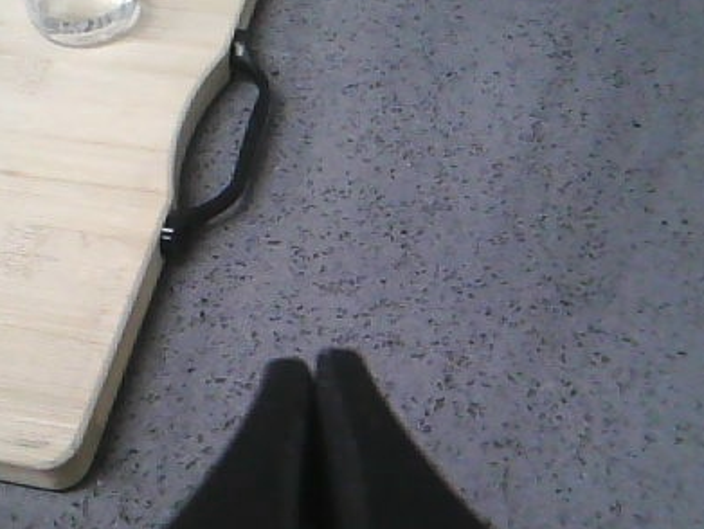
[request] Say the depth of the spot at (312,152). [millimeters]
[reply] The camera is 342 mm from the spot at (312,152).
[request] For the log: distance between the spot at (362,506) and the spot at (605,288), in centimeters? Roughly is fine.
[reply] approx 24 cm
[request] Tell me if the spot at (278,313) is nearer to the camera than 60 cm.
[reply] yep
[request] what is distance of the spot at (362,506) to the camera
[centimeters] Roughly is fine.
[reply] Looks like 8 cm.
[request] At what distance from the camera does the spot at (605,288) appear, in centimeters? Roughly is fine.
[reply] 31 cm.
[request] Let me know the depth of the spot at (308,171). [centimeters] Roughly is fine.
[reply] The spot at (308,171) sits about 34 cm away.
